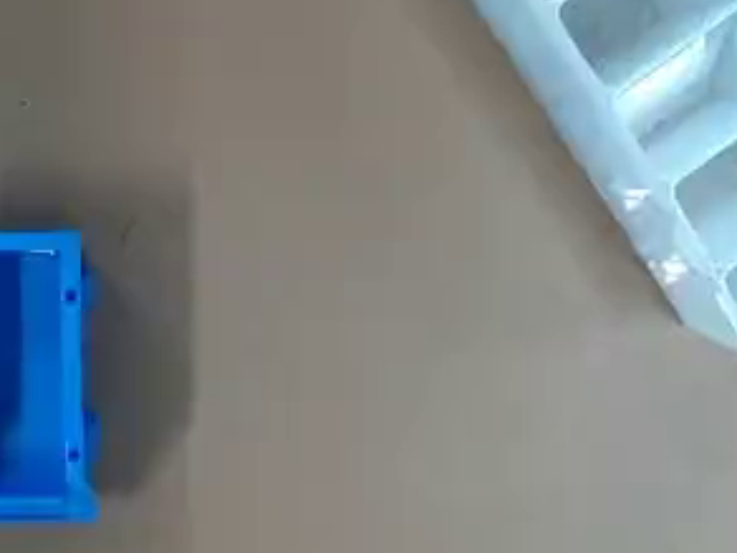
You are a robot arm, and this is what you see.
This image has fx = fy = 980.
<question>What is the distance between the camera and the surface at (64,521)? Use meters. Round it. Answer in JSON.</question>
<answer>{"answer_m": 0.60}</answer>
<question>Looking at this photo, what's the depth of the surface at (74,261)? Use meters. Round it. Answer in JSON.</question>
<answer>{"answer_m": 0.51}</answer>
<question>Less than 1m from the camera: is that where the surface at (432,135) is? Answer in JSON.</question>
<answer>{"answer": true}</answer>
